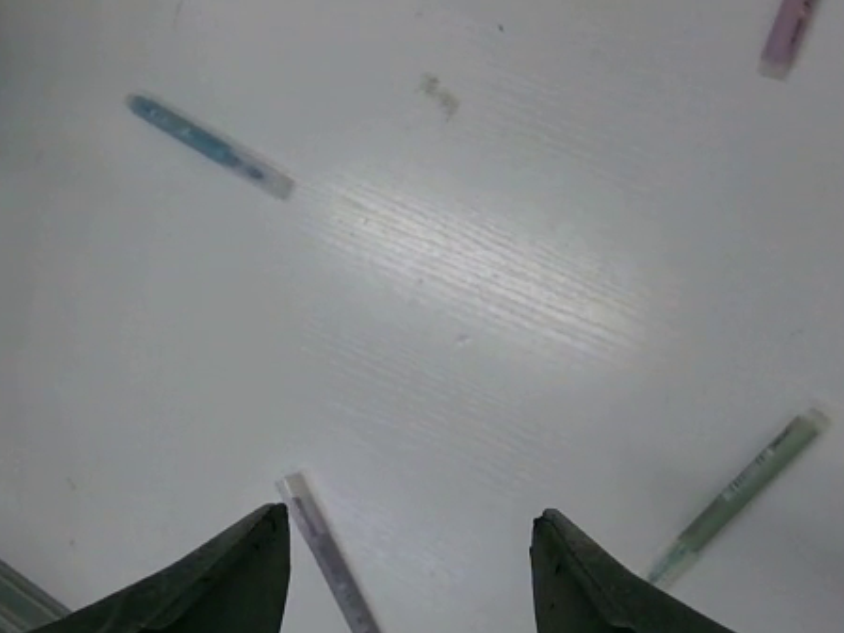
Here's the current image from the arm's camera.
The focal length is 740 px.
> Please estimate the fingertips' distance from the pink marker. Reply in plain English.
11.4 inches away.
